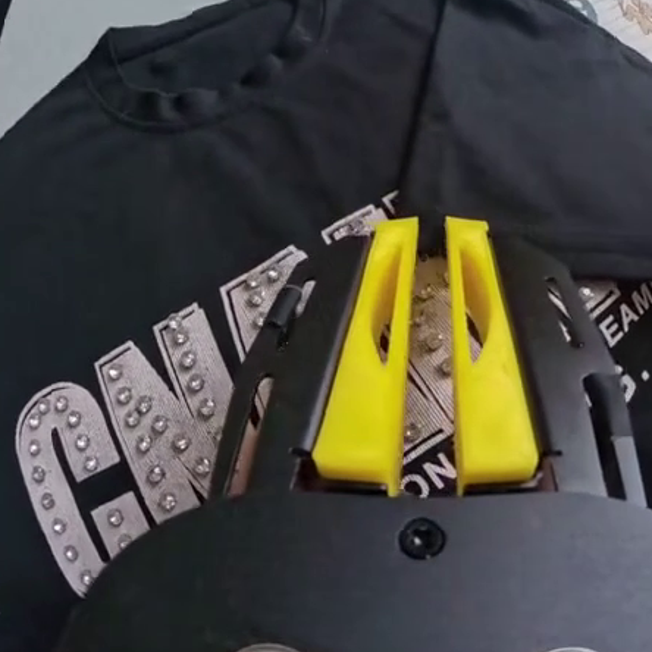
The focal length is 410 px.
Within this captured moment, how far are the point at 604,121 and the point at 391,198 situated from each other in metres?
0.19

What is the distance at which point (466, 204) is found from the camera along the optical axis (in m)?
0.25

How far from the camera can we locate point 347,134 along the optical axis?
11.19 inches

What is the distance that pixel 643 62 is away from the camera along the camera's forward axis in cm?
25.7

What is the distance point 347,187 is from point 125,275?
0.17 metres

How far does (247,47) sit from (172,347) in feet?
0.88

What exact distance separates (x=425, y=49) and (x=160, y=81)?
0.808 feet

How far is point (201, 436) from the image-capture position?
0.25 m

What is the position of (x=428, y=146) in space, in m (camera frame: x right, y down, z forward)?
(0.068, -0.124, 0.263)

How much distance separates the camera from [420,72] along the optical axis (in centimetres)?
28.8

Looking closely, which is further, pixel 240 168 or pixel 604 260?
pixel 240 168

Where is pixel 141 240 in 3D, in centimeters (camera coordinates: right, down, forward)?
(-13.8, -5.5, 29.3)

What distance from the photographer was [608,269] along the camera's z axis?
0.723 feet

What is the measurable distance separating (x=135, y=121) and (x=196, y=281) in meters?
0.17

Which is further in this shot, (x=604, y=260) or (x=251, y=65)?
(x=251, y=65)

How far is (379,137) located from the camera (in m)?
0.28

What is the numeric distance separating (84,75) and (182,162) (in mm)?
191

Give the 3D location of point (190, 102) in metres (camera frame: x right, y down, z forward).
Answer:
(-0.126, -0.180, 0.317)

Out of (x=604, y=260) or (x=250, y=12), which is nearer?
(x=604, y=260)

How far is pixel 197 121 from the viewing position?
0.31m

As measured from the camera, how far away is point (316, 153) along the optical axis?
28.5 cm
